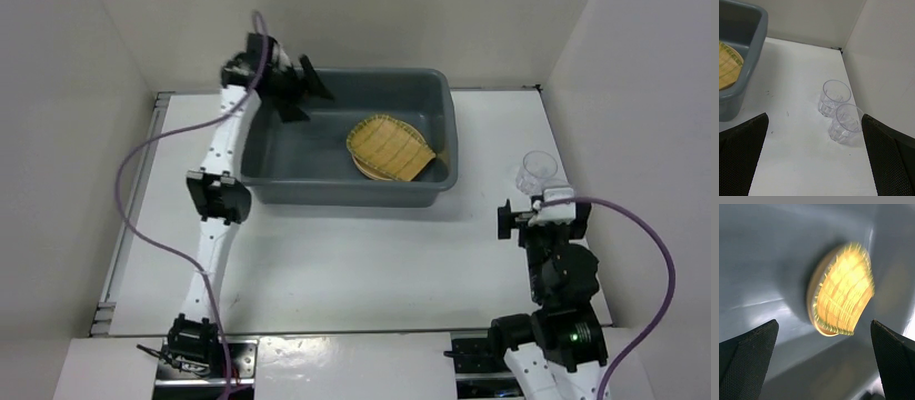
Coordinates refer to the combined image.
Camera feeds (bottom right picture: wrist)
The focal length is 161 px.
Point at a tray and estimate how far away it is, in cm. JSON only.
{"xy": [842, 291], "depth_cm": 35.2}
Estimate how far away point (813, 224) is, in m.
0.270
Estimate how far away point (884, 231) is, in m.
0.358
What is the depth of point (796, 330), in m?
0.332
